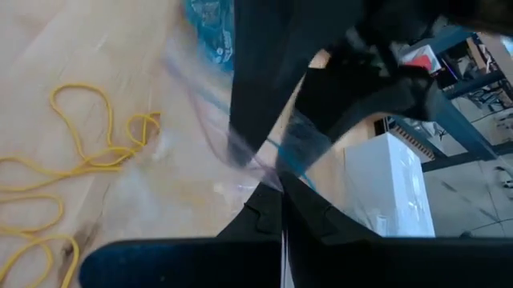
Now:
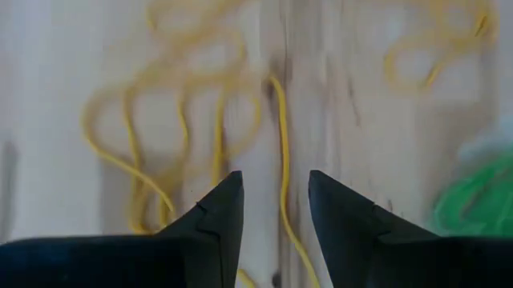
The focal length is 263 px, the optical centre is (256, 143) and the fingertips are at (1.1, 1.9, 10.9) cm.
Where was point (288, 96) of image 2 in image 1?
[80, 259]
